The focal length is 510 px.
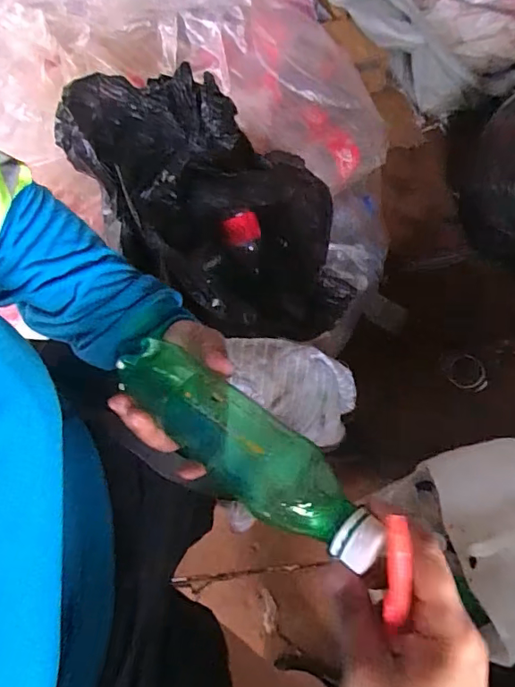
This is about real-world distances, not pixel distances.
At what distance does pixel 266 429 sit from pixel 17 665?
6.55 inches

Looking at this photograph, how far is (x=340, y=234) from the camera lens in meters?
0.96

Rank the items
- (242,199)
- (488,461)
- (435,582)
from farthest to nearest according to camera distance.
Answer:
(242,199) → (488,461) → (435,582)

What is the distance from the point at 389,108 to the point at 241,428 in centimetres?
123.0

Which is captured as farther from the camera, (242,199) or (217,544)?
(217,544)

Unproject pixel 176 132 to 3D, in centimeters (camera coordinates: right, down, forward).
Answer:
(-11.7, -30.3, 72.8)

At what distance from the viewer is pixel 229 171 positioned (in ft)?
2.54

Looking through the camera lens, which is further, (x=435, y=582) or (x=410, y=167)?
(x=410, y=167)

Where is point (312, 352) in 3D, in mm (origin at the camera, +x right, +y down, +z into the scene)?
(62, 11, 571)

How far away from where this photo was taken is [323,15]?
40.98 inches

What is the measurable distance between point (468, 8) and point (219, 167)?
0.73 m

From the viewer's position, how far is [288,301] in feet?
2.95

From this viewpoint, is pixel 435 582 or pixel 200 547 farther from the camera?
pixel 200 547

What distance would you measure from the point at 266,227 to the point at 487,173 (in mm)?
486

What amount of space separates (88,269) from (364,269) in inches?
25.91

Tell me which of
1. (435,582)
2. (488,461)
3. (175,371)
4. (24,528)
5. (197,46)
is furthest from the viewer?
(197,46)

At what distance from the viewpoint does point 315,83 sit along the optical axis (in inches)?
35.02

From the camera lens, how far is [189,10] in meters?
0.82

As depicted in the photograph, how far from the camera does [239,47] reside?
2.749 ft

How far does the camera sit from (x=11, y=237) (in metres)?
0.38

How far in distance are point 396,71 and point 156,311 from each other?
113.5 centimetres

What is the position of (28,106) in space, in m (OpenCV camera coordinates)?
(-0.345, -0.357, 0.760)

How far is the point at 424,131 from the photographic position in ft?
4.16
